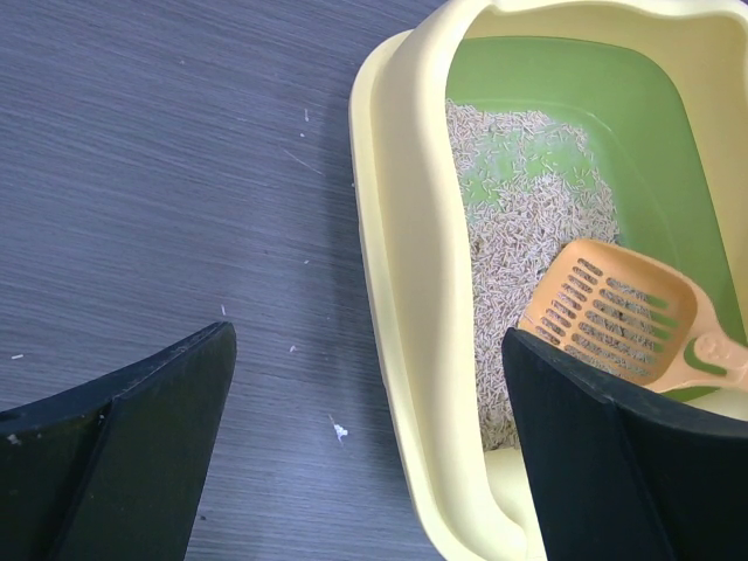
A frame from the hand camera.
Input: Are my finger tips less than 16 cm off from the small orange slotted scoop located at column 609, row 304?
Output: No
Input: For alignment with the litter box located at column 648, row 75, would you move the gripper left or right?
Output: Right
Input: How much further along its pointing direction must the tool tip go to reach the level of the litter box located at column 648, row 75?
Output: About 26.2 cm
